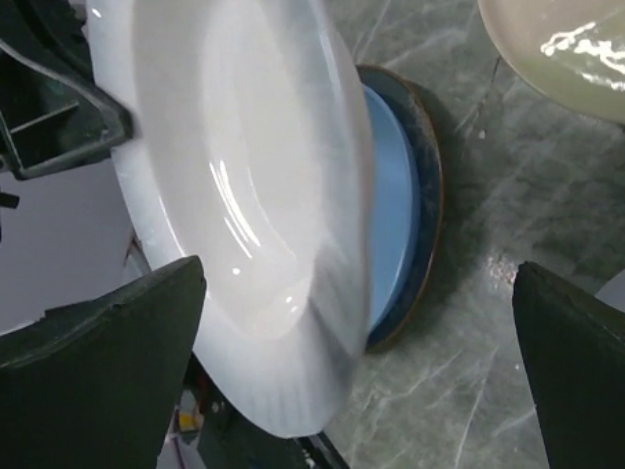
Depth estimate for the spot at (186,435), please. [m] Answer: 0.615 metres
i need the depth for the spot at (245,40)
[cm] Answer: 20.2 centimetres
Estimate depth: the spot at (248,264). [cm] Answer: 23.1 centimetres
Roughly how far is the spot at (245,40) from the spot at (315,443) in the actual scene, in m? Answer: 0.336 metres
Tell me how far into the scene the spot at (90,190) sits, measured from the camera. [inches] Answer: 30.6 inches
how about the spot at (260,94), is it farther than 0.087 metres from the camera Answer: yes
